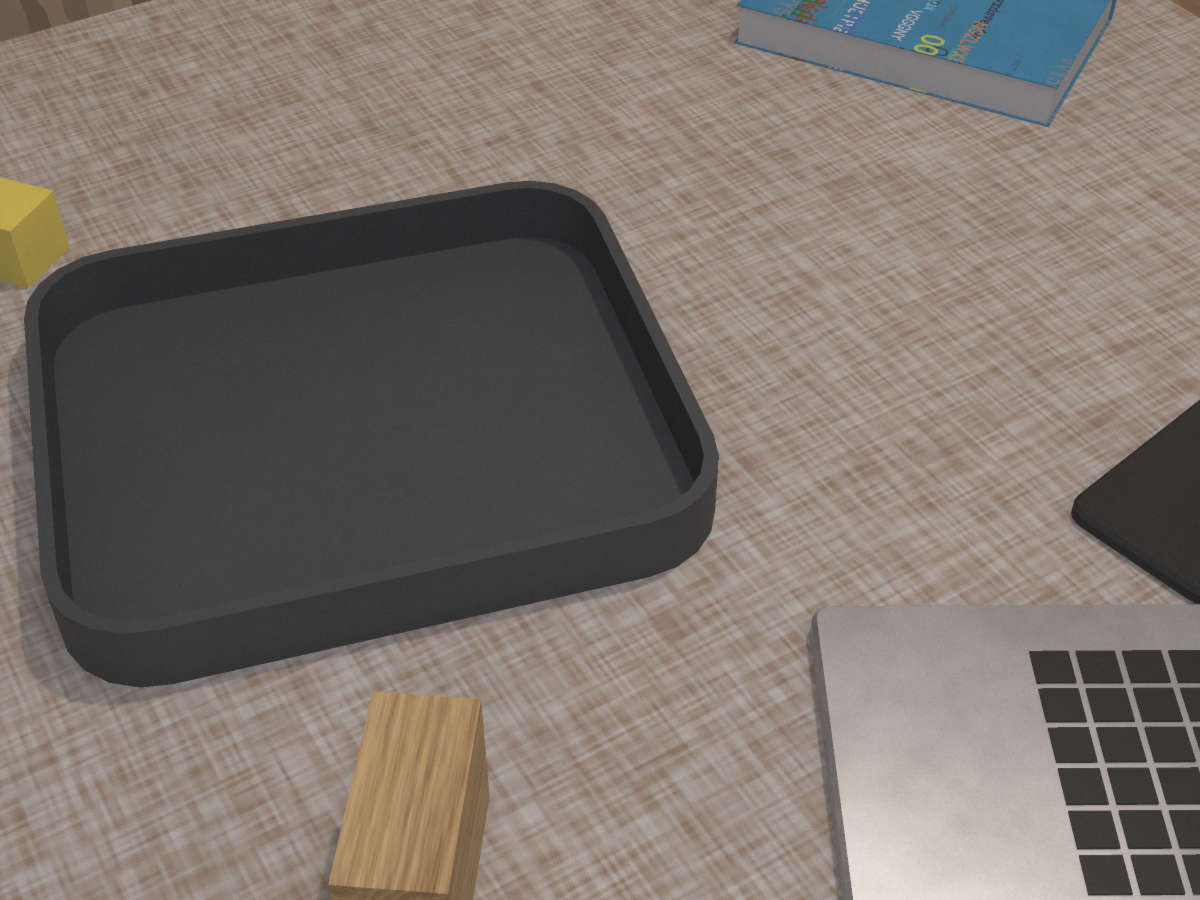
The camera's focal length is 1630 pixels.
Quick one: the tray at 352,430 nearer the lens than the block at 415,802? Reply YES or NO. NO.
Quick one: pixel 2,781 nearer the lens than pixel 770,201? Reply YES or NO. YES.
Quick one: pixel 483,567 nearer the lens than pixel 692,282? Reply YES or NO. YES.
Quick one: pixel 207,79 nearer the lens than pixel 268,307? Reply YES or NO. NO.
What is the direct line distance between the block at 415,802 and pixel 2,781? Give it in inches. 7.4 in.
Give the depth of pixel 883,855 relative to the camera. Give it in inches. 23.7 in.
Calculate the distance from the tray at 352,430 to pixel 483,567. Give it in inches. 5.2 in.
